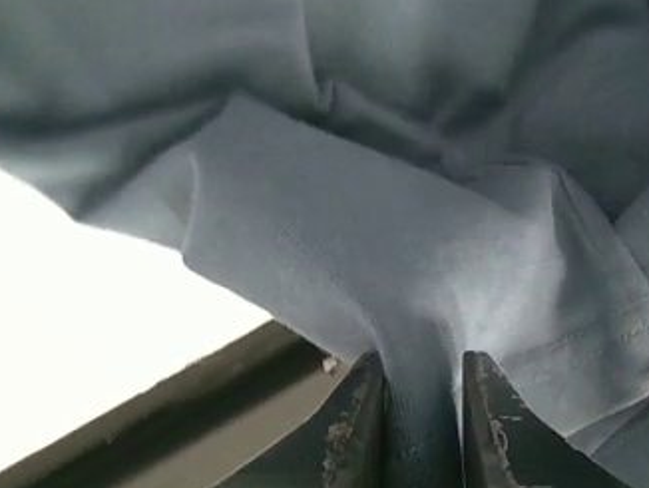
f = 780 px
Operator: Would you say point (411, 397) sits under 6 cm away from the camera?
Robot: No.
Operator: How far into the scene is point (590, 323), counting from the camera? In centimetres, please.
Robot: 18.6 cm.
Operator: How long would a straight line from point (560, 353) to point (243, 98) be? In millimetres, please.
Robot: 99 mm.
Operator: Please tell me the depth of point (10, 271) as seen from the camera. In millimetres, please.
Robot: 218 mm.
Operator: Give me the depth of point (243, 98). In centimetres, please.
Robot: 19.4 cm.
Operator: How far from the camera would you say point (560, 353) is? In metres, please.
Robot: 0.185 m.
